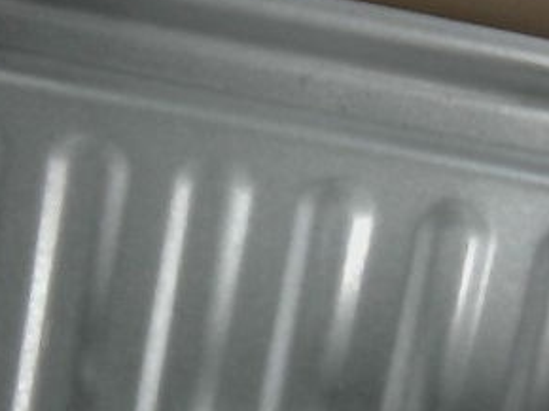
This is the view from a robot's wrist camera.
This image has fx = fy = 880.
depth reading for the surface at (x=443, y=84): 142 mm.
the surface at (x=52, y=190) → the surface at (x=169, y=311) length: 27 mm.
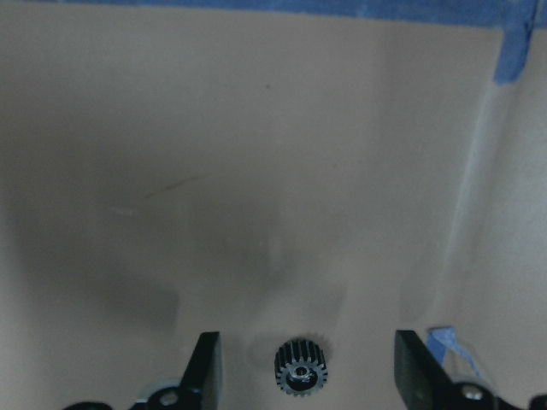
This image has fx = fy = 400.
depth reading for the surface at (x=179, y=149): 137 mm.
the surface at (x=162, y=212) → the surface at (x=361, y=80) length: 84 mm.
